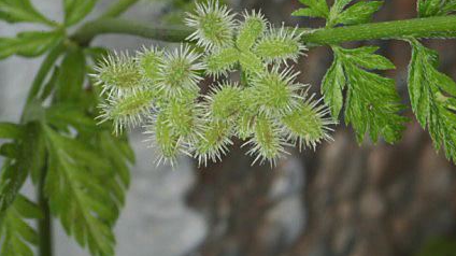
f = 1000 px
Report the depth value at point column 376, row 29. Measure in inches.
Around 3.1 inches.
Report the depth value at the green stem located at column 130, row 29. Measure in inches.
Around 3.9 inches.
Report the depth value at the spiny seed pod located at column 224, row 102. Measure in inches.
Around 3.0 inches.
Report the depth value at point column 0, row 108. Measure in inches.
Around 5.1 inches.
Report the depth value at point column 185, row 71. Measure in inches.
Around 3.1 inches.
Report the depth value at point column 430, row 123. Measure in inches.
Around 3.2 inches.
